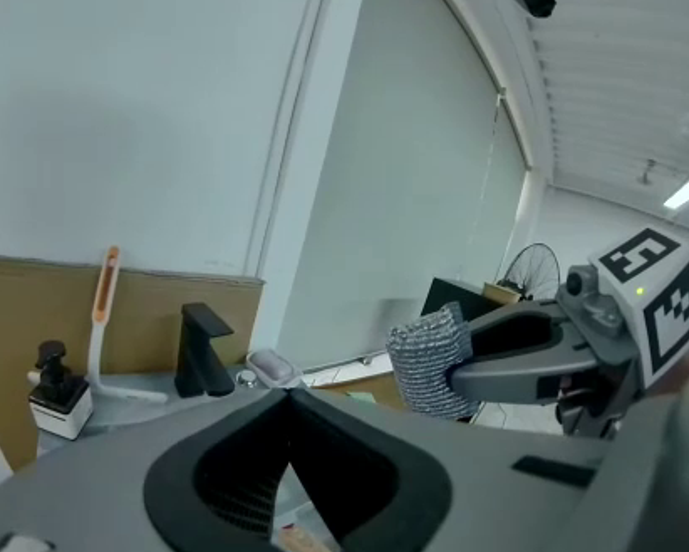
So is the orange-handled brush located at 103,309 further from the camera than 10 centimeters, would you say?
yes
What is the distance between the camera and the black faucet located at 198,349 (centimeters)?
around 35.0 centimeters
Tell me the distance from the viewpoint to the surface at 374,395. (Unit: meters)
around 0.842 meters
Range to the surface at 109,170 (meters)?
around 0.271 meters
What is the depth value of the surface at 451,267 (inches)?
around 72.4 inches
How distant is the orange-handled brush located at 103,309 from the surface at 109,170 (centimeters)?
around 23.0 centimeters
